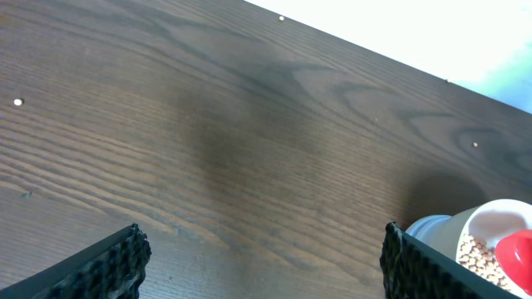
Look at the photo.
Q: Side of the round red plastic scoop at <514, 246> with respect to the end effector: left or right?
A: right
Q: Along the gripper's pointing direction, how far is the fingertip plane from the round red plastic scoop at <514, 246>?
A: around 0.130 m
